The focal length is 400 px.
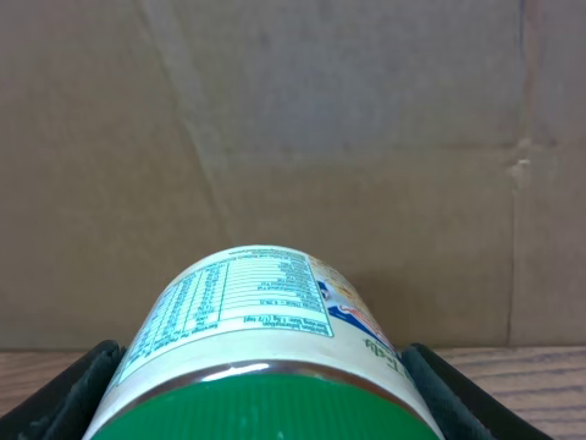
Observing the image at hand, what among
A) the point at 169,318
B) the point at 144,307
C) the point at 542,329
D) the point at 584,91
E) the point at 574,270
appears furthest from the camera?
the point at 144,307

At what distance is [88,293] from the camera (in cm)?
28.1

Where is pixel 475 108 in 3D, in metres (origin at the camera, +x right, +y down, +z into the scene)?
(0.076, -0.047, 0.169)

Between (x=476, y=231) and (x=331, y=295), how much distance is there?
141mm

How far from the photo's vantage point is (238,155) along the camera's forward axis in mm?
200

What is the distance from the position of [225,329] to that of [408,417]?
3.3 centimetres

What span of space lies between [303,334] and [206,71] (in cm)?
14.6

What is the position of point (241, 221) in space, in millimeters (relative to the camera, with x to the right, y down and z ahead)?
(-29, 1, 222)

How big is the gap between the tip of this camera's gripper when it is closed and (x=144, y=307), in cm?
20.9

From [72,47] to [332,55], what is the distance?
4.87 inches

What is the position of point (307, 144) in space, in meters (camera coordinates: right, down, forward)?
(0.007, -0.036, 0.191)

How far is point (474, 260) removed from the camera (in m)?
0.21

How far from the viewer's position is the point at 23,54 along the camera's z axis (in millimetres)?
189

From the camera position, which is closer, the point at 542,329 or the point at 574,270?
the point at 574,270

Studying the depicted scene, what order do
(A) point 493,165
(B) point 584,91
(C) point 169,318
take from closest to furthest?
(C) point 169,318
(B) point 584,91
(A) point 493,165

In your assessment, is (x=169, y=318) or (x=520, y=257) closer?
(x=169, y=318)

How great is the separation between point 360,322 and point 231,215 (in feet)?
0.49

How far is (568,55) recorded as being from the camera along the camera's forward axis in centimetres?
15.3

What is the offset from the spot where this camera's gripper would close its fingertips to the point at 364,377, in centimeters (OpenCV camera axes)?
(1.6, -0.9, -3.0)

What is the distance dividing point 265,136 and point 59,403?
0.15 meters

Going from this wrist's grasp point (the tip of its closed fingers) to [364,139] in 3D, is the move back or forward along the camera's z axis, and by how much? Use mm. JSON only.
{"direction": "forward", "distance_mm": 90}

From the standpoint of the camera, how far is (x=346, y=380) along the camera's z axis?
0.205 feet

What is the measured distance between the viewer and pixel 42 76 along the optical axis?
19.4 centimetres

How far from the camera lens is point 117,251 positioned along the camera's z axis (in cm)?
25.2

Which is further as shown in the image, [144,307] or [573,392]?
[144,307]

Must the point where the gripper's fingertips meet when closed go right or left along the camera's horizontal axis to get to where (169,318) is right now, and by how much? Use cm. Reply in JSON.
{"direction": "left", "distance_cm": 2.1}

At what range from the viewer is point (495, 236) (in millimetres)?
200
